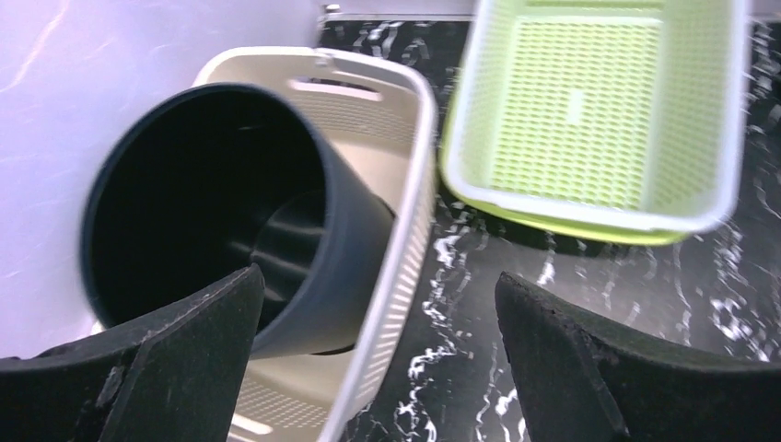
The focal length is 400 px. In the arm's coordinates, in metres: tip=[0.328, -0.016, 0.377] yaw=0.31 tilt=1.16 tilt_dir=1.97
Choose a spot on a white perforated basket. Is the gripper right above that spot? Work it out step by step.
White perforated basket: at (359, 94)
Spot straight below the gripper: (448, 317)
Offset right in the picture: about -0.077 m
Offset up in the picture: about 0.238 m
Picture right, in the arm's axes = (cos(yaw), sin(yaw)) = (cos(0.31), sin(0.31)) = (0.952, 0.305)
Picture up, in the arm's axes = (-sin(yaw), cos(yaw)) = (-0.305, 0.952)
Move = offset right * picture right + offset up * picture up = -0.077 * (0.952, 0.305) + 0.238 * (-0.305, 0.952) = (-0.146, 0.203) m
Goal = tip + move = (0.328, -0.016) + (-0.146, 0.203) = (0.182, 0.187) m
Length of the move = sqrt((-0.146)^2 + 0.203^2) = 0.250 m
Lined up (within 0.02 m)? 0.250 >= 0.02, so no
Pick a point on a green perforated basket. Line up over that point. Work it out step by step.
Green perforated basket: at (592, 151)
Spot straight below the gripper: (448, 317)
Offset right in the picture: about 0.187 m
Offset up in the picture: about 0.197 m
Picture right, in the arm's axes = (cos(yaw), sin(yaw)) = (cos(0.31), sin(0.31)) = (0.952, 0.305)
Picture up, in the arm's axes = (-sin(yaw), cos(yaw)) = (-0.305, 0.952)
Move = offset right * picture right + offset up * picture up = 0.187 * (0.952, 0.305) + 0.197 * (-0.305, 0.952) = (0.118, 0.245) m
Goal = tip + move = (0.328, -0.016) + (0.118, 0.245) = (0.446, 0.229) m
Length of the move = sqrt(0.118^2 + 0.245^2) = 0.272 m
Lined up before the move (within 0.02 m)? 0.272 >= 0.02, so no
